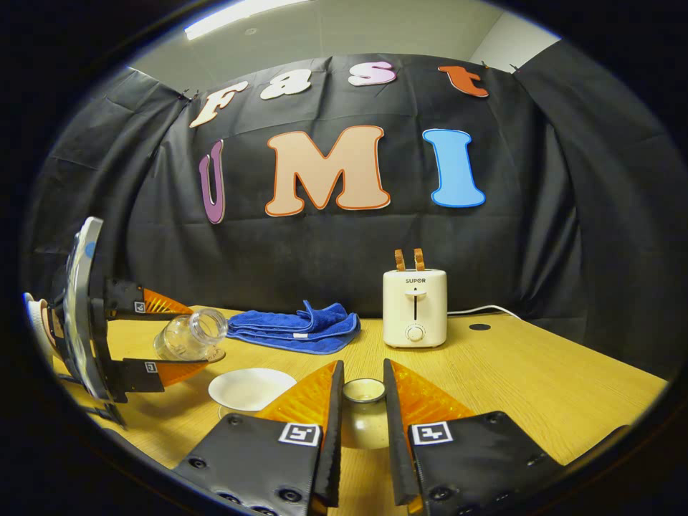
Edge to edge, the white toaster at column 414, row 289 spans 12.4 cm.
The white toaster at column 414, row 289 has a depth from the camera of 41.4 cm.
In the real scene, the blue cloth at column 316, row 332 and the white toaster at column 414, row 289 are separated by 26.1 cm, point to point.
